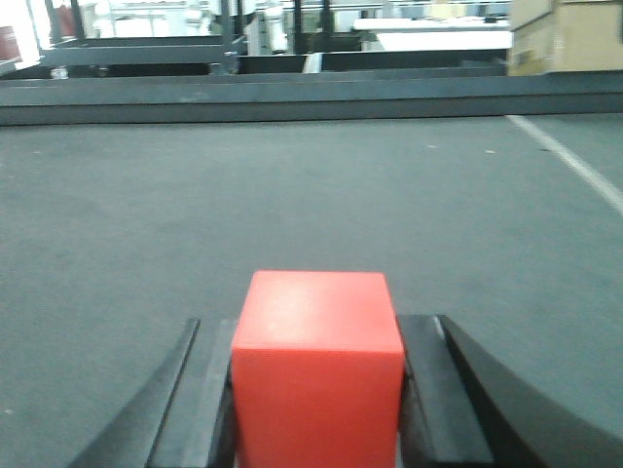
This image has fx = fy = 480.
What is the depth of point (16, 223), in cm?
62.2
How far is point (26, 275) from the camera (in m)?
0.515
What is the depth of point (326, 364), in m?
0.093
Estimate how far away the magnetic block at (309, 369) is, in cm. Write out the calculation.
Physical size ≈ 3.3 cm
Endpoints: (231, 369), (405, 369)
Size in the image = 405 − 231 = 174 px
Distance = focal length × physical size / size in the image = 480 × 3.3 / 174 = 9.1 cm
